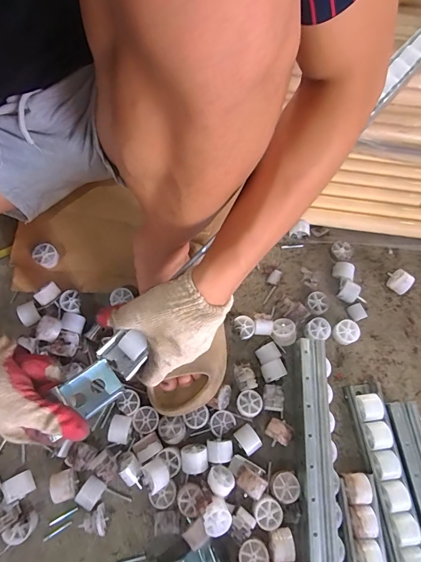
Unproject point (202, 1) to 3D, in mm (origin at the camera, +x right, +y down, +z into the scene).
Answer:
(-4, -121, 154)

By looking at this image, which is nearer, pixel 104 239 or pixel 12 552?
pixel 12 552

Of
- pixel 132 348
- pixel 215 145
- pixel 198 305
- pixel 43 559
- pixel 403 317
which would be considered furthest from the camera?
pixel 403 317

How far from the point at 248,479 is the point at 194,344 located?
0.216m

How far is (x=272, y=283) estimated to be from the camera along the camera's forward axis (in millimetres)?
582

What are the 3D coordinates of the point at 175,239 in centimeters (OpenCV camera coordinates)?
(-3.9, -4.5, 38.7)

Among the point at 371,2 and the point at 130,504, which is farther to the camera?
the point at 130,504

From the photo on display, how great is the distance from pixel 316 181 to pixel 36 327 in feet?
1.431

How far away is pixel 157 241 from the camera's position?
408 mm

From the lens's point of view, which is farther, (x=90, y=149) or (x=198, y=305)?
(x=90, y=149)

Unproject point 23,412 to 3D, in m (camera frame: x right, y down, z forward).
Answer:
(-0.166, 0.117, 0.317)

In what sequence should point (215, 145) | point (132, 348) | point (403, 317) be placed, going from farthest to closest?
point (403, 317)
point (132, 348)
point (215, 145)

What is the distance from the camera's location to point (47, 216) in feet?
1.912

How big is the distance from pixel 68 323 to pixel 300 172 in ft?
1.282

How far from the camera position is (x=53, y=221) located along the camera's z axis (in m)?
0.583

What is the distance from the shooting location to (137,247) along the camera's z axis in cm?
45.6

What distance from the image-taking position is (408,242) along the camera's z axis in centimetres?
62.5

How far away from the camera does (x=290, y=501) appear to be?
0.453 metres

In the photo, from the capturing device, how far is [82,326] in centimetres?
53.1

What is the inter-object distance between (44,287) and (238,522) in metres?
0.413

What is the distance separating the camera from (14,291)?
552mm

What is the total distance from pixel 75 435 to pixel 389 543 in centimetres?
40.2

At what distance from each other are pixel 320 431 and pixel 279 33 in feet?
1.458
